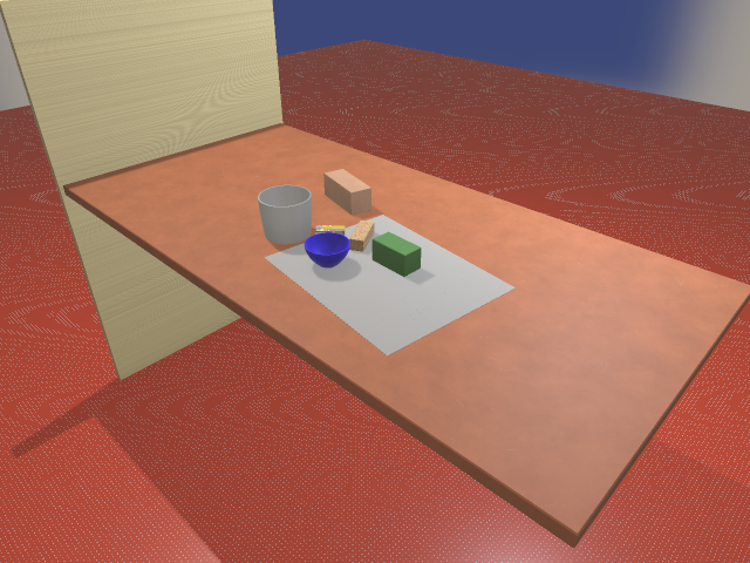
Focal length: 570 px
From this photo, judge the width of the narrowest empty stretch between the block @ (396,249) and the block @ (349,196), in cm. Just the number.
20
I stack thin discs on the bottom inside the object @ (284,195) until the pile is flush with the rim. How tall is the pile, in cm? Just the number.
9
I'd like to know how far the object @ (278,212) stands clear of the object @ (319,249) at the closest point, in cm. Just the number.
6
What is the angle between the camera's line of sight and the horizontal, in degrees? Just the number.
33
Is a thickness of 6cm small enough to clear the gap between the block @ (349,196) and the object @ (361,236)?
yes
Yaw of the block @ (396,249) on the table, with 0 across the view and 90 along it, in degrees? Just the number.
46
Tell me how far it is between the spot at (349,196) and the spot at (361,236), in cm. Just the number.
17
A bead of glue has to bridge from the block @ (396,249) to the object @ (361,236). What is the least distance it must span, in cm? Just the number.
4
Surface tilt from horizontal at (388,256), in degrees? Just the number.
90
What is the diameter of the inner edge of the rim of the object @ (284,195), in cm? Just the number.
11
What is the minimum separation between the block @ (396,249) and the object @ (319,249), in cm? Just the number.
5
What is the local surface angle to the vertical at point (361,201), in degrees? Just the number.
0
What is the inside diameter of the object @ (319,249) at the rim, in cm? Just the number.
9
